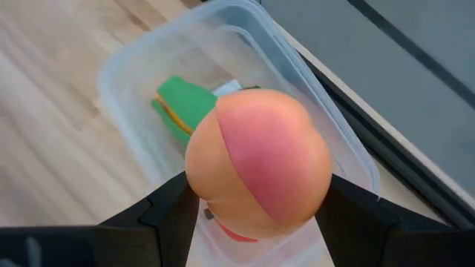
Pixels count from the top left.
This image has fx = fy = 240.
Once the picture is given a quarter turn to the right, is the peach at (258, 160) positioned higher or lower than the carrot at (184, 109)?
lower
With focus locked on the peach at (258, 160), does the carrot at (184, 109) sit in front of the focus or behind the focus?
behind the focus
If the gripper were directly over the peach at (258, 160) but should be over the carrot at (184, 109), which way should it shift to correct the error, right or left?
left
To bring the camera into contact with one of the carrot at (184, 109) or the peach at (258, 160), which needs less travel?
the peach
